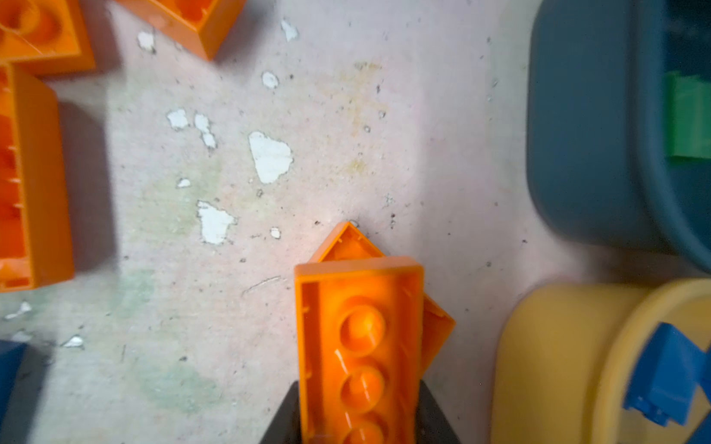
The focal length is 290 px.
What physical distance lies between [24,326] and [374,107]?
0.161m

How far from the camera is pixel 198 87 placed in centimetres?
12.1

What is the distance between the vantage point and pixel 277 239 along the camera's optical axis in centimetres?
12.9

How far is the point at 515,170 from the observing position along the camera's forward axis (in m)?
0.168

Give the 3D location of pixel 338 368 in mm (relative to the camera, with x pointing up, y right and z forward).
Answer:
(-33, -4, 70)

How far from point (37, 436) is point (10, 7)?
14.1cm

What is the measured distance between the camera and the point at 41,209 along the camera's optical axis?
0.093 meters

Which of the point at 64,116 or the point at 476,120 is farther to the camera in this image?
the point at 476,120

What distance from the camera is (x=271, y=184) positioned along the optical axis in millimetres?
129

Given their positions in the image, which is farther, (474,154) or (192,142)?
(474,154)

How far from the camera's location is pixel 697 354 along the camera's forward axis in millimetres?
151

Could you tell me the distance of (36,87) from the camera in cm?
9.6

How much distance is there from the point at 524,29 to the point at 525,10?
0.010 meters

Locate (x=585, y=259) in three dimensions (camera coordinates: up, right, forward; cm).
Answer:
(-2.2, 14.1, 18.0)

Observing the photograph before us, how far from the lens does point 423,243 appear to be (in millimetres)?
150

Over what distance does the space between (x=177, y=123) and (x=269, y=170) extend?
0.039 meters

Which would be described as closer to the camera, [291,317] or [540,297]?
[291,317]

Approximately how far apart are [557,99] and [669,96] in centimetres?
6.8

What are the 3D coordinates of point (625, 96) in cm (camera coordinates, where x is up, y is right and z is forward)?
(4.4, 10.2, 11.2)

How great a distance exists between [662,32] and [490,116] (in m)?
0.069

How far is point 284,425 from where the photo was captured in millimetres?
72
